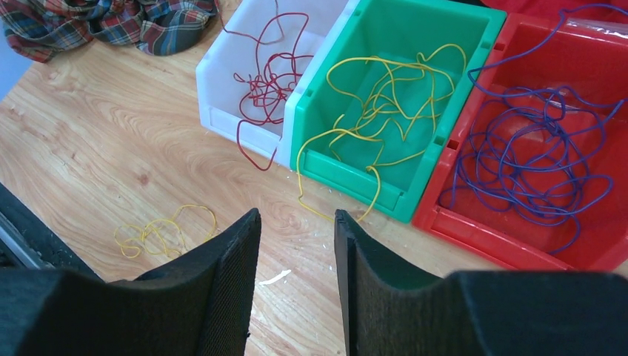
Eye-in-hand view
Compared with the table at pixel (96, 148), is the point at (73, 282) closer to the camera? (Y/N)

Y

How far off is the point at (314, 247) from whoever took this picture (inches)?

12.1 inches

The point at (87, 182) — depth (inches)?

16.0 inches

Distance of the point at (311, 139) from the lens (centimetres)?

28.7 centimetres

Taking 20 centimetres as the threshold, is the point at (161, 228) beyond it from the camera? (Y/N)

Y

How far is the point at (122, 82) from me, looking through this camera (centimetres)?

45.1 centimetres

